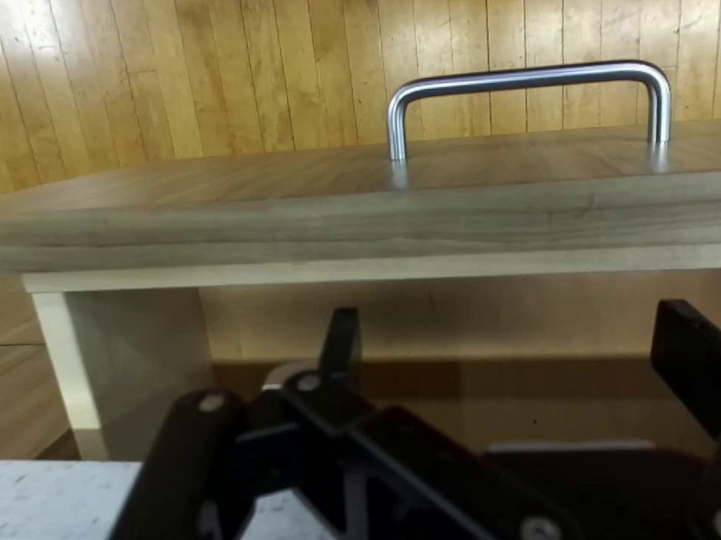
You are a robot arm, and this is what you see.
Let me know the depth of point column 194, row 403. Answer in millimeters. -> The depth is 110 millimeters.
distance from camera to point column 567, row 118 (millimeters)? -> Its depth is about 881 millimeters.
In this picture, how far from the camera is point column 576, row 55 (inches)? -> It's 32.9 inches away.
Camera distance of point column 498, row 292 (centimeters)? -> Somewhere near 26.9 centimeters.
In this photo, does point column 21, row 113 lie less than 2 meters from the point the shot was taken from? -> Yes.
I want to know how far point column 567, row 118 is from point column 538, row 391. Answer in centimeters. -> It comes to 73.1 centimeters.
